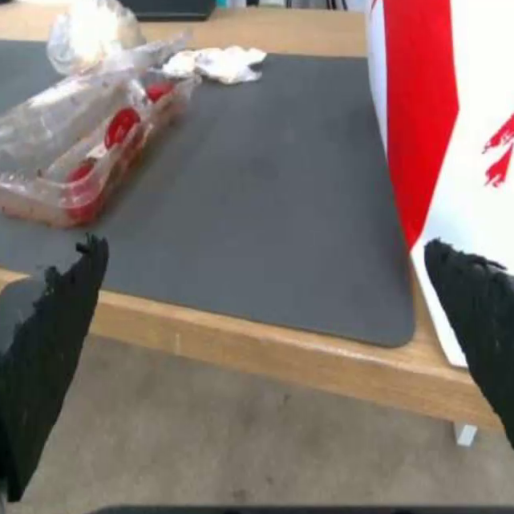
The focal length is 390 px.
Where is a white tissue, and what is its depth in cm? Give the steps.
Pixel: (227, 66)
Endpoints: (214, 48), (214, 78)
Apparent size = 78 - 48 = 30 px
True size ≈ 3.4 cm
Distance from the camera = focal length × true size / apparent size = 390 × 3.4 / 30 = 44.2 cm
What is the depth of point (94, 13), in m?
0.452
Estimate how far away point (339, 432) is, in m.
1.047
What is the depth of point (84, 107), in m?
0.353
